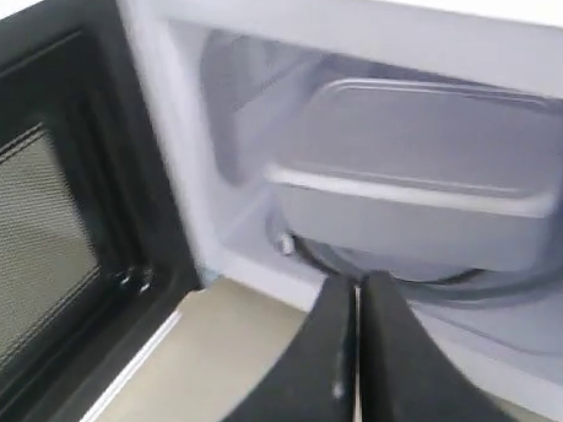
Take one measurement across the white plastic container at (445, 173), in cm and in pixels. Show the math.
Actual size ≈ 19.3 cm
Edges: (284, 145), (561, 191)
Size in the image = √((561 - 284)² + (191 - 145)²) = 281 px
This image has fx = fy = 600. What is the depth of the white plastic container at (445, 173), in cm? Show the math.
Depth = focal length × actual size / size in the image = 600 × 19.3 / 281 = 41.2 cm
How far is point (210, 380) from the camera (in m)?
0.406
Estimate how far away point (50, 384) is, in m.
0.356
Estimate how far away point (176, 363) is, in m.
0.415
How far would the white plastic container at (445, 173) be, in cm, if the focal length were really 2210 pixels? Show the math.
Depth = focal length × actual size / size in the image = 2210 × 19.3 / 281 = 151.8 cm
